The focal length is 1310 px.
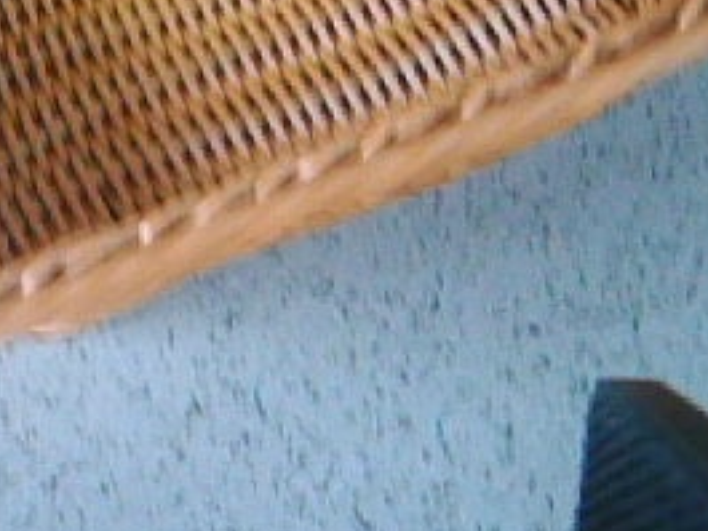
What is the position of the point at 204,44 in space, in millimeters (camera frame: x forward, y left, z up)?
(336, 39, 58)

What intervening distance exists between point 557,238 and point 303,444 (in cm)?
7.8

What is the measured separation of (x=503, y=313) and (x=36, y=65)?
0.136 metres

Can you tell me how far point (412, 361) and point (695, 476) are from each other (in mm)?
207

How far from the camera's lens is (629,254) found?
12.35 inches

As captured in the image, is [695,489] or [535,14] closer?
[695,489]

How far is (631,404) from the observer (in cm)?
11.0

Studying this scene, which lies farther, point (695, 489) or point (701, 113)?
point (701, 113)

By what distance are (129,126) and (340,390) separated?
85mm

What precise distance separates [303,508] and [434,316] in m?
0.054

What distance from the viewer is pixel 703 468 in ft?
0.326

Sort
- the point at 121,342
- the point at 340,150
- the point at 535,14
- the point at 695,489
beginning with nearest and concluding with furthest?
the point at 695,489, the point at 340,150, the point at 121,342, the point at 535,14

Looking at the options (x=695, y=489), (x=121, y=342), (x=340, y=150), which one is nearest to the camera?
(x=695, y=489)

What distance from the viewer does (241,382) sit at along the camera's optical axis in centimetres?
30.5

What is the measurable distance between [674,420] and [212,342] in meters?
0.212

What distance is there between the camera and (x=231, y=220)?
9.70 inches

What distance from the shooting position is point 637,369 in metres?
0.300

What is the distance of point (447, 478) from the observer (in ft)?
0.958

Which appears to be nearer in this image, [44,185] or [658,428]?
[658,428]

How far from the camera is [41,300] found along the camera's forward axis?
0.789 feet

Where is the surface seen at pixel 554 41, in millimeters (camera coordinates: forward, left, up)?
(328, -50, 56)

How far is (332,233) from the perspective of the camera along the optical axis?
0.321 meters

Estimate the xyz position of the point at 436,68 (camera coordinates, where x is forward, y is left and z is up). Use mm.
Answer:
(328, -21, 50)
